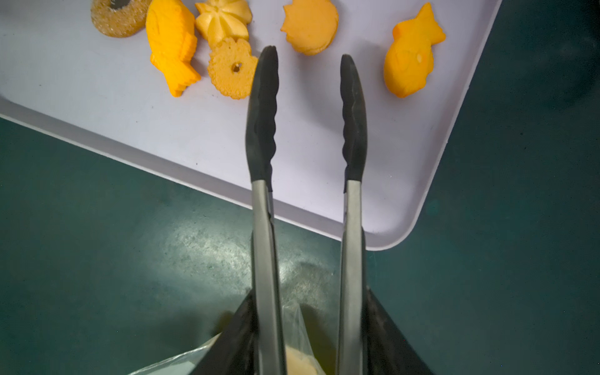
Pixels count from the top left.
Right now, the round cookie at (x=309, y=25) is 174 mm from the gripper tips.
